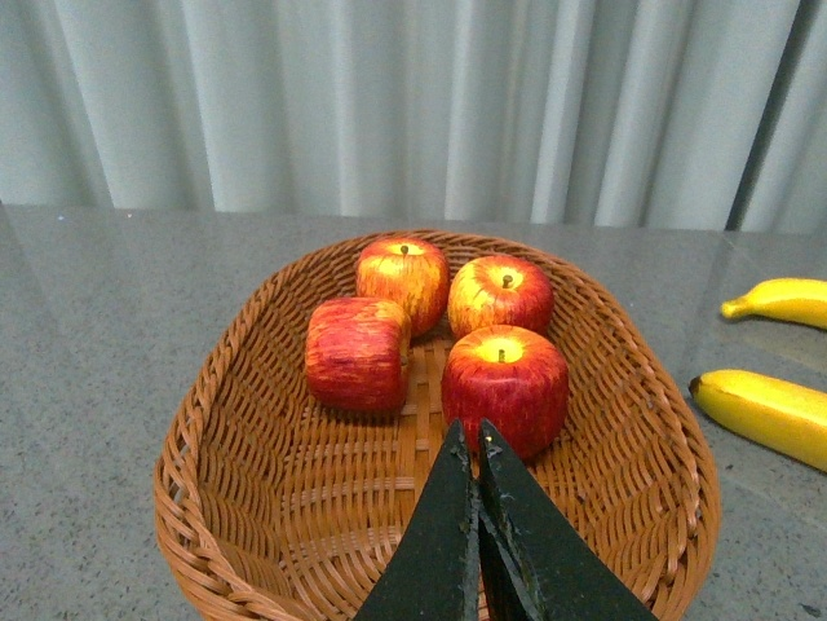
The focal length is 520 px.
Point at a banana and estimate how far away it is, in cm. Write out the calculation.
Pixel: (777, 413)
Edges: (753, 439), (778, 379)
Size in the image = √((778 − 753)² + (439 − 379)²) = 65 px
Actual size ≈ 3.9 cm
Depth = focal length × actual size ÷ size in the image = 520 × 3.9 ÷ 65 = 31.2 cm
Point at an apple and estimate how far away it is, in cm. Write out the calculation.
Pixel: (507, 374)
Edges: (443, 380), (568, 400)
Size in the image = √((568 − 443)² + (400 − 380)²) = 127 px
Actual size ≈ 6.4 cm
Depth = focal length × actual size ÷ size in the image = 520 × 6.4 ÷ 127 = 26.2 cm
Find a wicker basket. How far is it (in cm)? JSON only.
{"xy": [286, 494], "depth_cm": 26.1}
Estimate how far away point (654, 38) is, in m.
0.55
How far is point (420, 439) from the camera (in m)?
0.30
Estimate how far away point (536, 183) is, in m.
0.64
